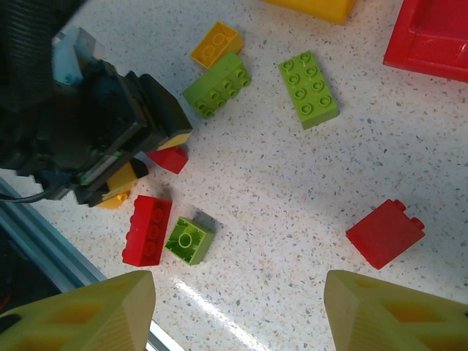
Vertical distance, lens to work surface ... 250mm
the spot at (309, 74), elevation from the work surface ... 20mm
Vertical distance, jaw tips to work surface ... 157mm
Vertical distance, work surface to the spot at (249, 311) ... 0mm
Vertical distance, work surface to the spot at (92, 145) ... 120mm
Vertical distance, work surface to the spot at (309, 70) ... 19mm
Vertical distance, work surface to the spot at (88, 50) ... 115mm
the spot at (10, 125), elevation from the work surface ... 164mm
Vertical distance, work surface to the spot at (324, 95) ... 23mm
